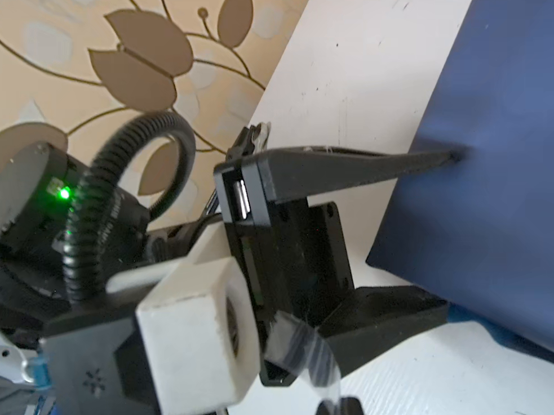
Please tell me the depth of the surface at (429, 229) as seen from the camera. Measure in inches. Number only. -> 5.9
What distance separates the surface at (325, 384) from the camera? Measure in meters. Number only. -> 0.105
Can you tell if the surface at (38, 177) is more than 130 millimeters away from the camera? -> yes
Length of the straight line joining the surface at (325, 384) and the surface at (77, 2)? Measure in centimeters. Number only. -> 70.3
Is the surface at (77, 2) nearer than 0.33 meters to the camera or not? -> no
